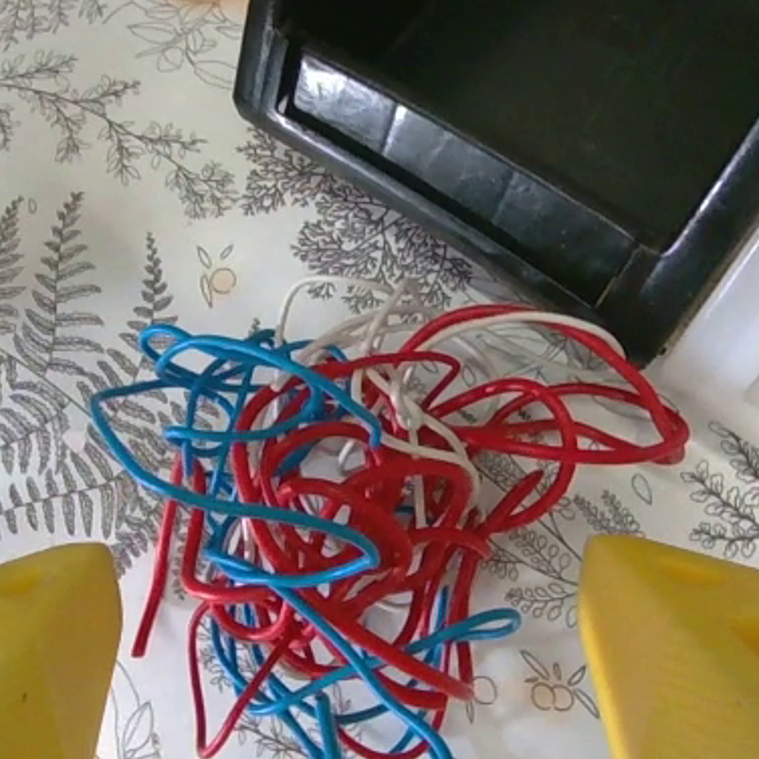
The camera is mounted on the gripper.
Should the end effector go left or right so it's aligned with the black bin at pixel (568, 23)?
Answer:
Right.
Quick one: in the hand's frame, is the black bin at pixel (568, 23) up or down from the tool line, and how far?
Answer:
42 mm up.
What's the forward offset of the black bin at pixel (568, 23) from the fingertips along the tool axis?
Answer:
165 mm.
